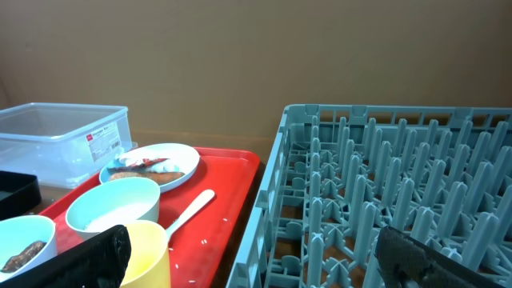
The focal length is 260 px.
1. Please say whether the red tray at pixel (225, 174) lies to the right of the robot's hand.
no
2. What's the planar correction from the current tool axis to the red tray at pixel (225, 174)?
left by 5.6cm / down by 18.9cm
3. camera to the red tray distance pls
about 49.6cm
